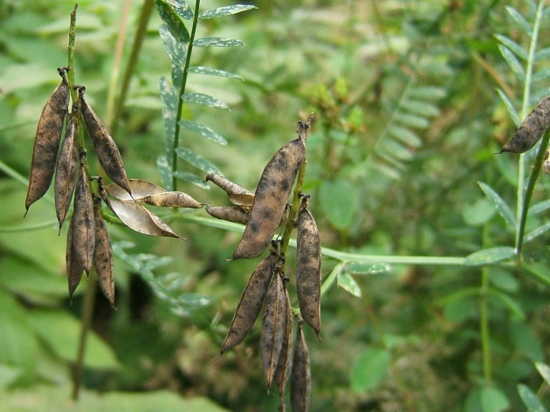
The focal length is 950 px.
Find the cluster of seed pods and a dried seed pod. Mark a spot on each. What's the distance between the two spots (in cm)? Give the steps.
Cluster of seed pods: pixel (274, 276), depth ~ 18.1 cm
Dried seed pod: pixel (48, 141), depth ~ 18.0 cm
Gap in the image plane ~ 5.0 cm
Depth gap = 18.1 - 18.0 = 0.1 cm
Straight-line distance = sqrt(gap in the image plane**2 + depth gap**2) = sqrt(5.0**2 + 0.1**2) = 5.0 cm
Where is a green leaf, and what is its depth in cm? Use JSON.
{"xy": [69, 339], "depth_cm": 30.6}
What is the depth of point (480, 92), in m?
0.318
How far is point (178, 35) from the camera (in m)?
0.191
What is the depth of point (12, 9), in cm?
31.6
